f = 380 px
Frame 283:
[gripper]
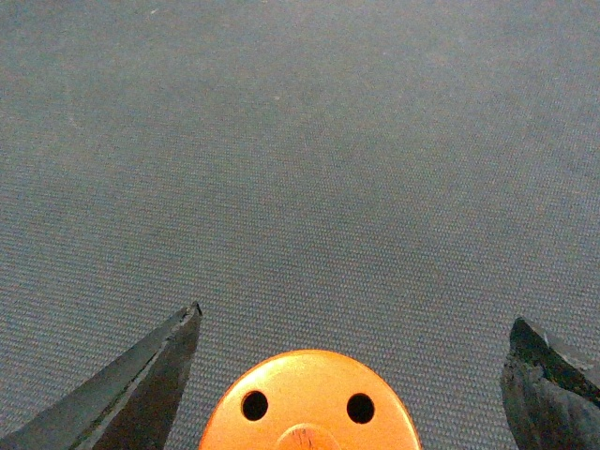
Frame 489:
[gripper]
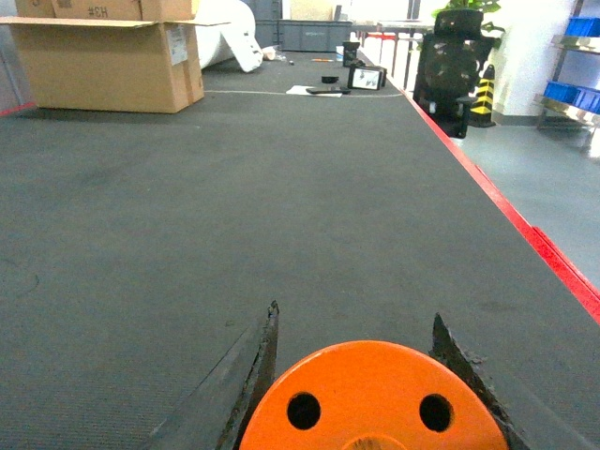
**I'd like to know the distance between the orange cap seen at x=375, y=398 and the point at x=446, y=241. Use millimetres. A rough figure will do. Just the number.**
532

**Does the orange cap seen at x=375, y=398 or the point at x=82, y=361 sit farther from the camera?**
point at x=82, y=361

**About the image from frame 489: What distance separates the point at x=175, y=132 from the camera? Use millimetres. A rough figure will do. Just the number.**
995

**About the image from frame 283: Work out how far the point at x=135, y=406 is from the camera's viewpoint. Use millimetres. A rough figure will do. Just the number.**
71

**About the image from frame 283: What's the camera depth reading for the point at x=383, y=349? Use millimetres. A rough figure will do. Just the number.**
159

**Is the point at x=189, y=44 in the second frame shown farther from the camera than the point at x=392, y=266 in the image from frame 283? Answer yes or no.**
yes

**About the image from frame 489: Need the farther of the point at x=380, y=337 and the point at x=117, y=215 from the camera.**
point at x=117, y=215

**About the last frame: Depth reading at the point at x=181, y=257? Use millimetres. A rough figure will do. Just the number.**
504

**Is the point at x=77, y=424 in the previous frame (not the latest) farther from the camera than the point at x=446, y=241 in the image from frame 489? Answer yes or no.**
no

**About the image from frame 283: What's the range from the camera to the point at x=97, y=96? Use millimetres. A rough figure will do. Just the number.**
279

